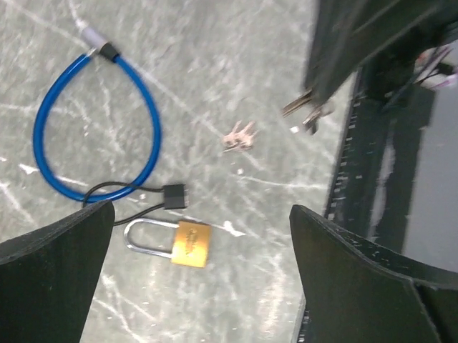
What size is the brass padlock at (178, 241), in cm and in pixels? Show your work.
Actual size ≈ 11.7 cm
Edge pixels: (124, 234), (208, 246)
Size in pixels = √((208 - 124)² + (246 - 234)²) = 85 px
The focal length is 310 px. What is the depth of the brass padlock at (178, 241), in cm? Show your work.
Distance = focal length · actual size / size in pixels = 310 · 11.7 / 85 = 42.7 cm
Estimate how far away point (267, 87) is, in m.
0.477
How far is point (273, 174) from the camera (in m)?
0.454
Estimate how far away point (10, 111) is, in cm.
43.9
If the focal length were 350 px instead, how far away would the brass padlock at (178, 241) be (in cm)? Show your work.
Distance = focal length · actual size / size in pixels = 350 · 11.7 / 85 = 48.2 cm
